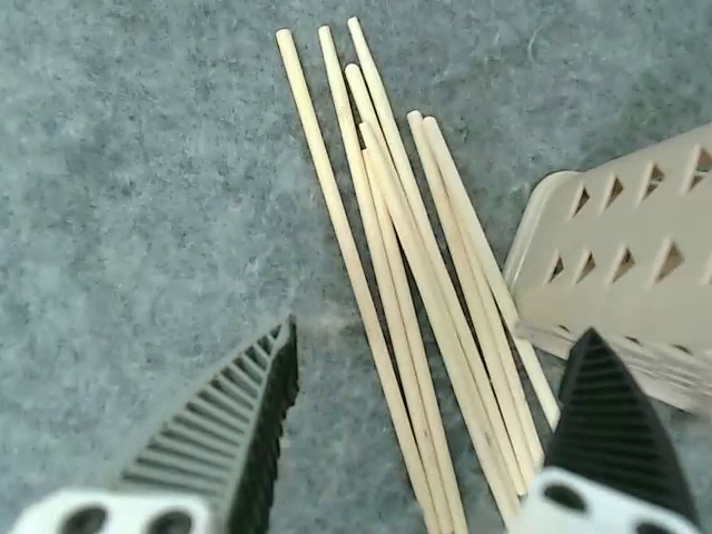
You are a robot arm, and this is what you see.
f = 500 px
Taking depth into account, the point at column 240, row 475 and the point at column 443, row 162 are 139 mm apart.
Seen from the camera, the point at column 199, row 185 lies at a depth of 181 mm.
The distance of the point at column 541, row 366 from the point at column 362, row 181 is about 97 mm.
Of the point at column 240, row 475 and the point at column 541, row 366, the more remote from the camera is the point at column 541, row 366.
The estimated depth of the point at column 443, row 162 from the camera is 188 mm.
